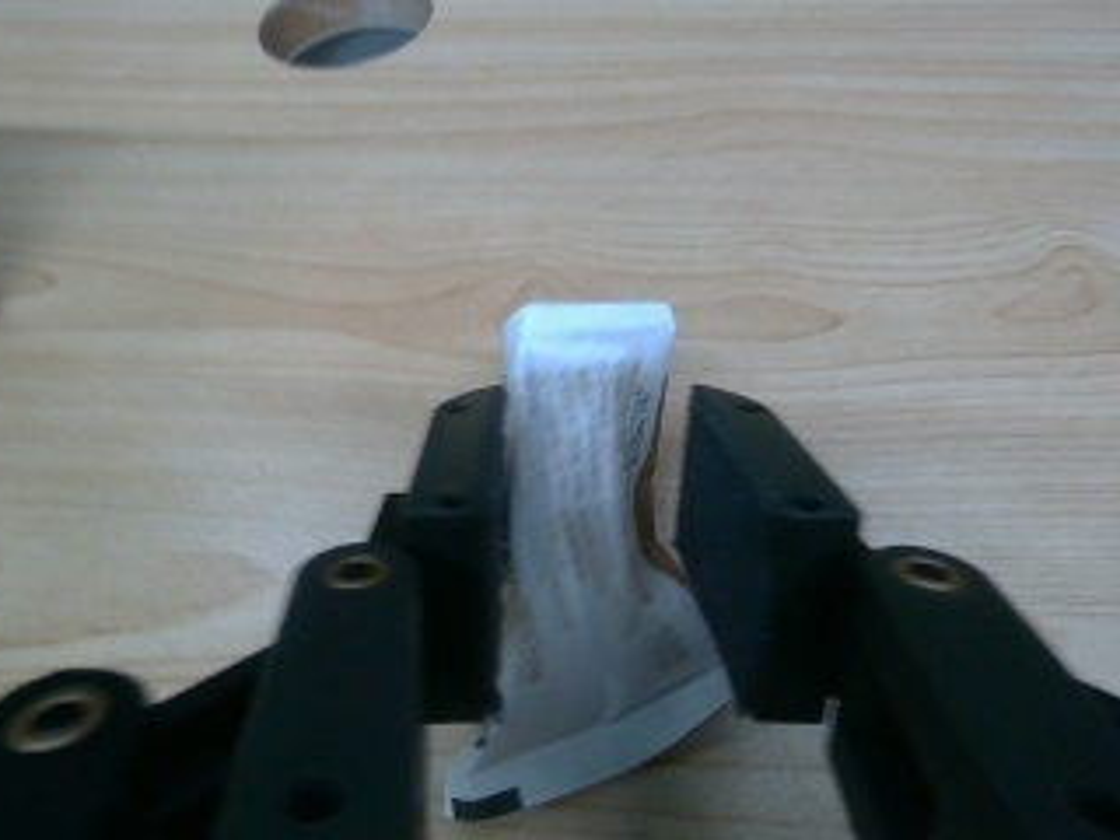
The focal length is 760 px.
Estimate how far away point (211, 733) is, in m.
0.066
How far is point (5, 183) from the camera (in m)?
0.186
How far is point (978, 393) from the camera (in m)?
0.131
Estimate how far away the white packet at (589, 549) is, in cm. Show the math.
True size ≈ 6.2 cm
Edge pixels: (589, 302), (589, 785)
Size in pixels = 785 - 302 = 483 px
Distance = focal length × true size / size in pixels = 760 × 6.2 / 483 = 9.8 cm
